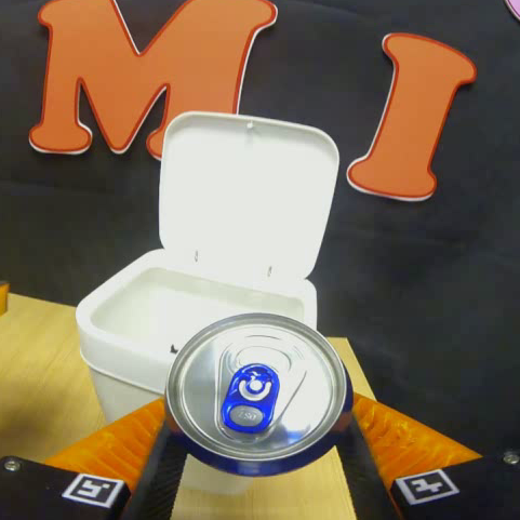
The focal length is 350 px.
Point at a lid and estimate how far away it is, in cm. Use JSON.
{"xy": [250, 167], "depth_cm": 34.8}
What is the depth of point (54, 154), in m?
0.454
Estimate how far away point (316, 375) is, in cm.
11.1
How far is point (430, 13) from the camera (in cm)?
33.9
